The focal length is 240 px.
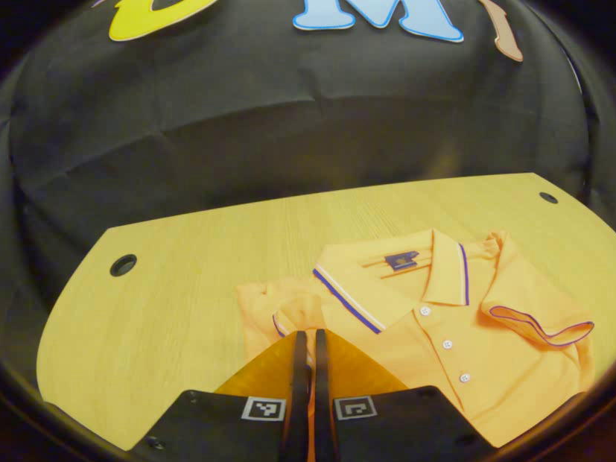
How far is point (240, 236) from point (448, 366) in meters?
0.317

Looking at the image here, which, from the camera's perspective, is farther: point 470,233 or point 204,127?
point 204,127

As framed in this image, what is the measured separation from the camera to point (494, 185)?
0.380m

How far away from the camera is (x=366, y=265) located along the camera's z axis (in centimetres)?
25.0

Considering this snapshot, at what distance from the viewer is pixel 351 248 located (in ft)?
0.897

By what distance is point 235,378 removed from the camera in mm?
84

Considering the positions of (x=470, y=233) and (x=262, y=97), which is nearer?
(x=470, y=233)

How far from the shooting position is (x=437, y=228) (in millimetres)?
301

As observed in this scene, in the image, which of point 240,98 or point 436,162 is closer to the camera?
point 240,98

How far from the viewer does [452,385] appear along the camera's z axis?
0.397 ft

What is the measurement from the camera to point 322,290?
0.231 m

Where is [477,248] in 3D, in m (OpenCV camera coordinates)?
(0.210, 0.026, 0.241)

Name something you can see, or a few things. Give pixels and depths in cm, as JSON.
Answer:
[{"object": "orange polo shirt", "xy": [473, 340], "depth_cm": 15.2}, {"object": "wooden table", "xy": [167, 311], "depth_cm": 22.9}]

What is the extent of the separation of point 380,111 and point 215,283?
42.8 centimetres

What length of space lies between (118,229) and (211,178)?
256 millimetres

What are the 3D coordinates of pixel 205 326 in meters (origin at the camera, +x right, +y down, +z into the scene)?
(-0.105, 0.112, 0.212)

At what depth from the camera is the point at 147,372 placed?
15.5 centimetres

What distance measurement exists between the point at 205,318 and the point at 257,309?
66mm
